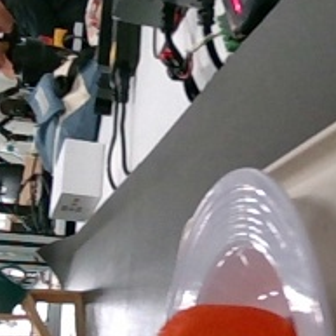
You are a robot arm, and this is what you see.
Prompt: From the camera's point of view, is the plate at <256, 270> more than 100 mm away?
Response: Yes.

Prompt: Please determine how far apart the plate at <256, 270> and the spot at pixel <75, 178> are.
Response: 887 mm.

Prompt: Give the depth of the spot at pixel <204, 293> relative to the camera.
Response: 332 mm.

Prompt: camera to the spot at pixel <162, 98> distance pls
Response: 724 mm.

Prompt: ok so the spot at pixel <213, 248> and the spot at pixel <155, 103>, which one is further away from the camera in this shot
Response: The spot at pixel <155, 103>.

